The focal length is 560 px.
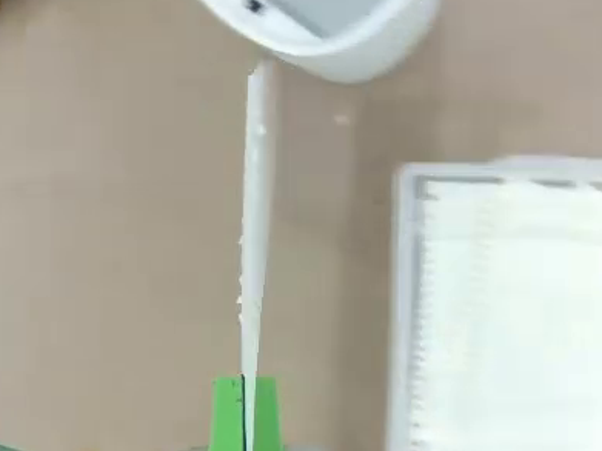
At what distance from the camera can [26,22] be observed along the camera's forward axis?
20.34 inches

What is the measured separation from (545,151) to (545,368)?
167 mm

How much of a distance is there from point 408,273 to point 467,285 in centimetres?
4.6

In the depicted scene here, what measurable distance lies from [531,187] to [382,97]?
5.14 inches

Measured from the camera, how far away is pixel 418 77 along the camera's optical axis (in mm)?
410

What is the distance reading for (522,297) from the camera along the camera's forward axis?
395 millimetres

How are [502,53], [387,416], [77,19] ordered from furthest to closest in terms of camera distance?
1. [77,19]
2. [387,416]
3. [502,53]

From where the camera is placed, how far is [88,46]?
0.495 meters

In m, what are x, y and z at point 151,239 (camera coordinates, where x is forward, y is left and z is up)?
(0.491, 0.134, -0.011)

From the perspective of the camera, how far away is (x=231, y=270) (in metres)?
0.471

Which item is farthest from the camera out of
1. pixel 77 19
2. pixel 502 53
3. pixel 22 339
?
pixel 22 339

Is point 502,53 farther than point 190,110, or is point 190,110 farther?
point 190,110

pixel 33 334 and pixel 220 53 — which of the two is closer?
pixel 220 53

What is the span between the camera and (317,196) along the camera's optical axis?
443mm

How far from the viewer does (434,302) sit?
16.38 inches

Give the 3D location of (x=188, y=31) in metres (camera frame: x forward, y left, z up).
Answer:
(0.462, 0.097, 0.170)

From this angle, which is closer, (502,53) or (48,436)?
(502,53)

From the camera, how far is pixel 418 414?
42.8cm

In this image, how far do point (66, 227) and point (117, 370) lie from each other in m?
0.150

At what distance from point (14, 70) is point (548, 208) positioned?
0.526 metres

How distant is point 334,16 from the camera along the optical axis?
1.330 feet

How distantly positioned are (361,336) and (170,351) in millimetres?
180

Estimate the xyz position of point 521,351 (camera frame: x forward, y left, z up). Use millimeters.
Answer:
(401, -170, -95)
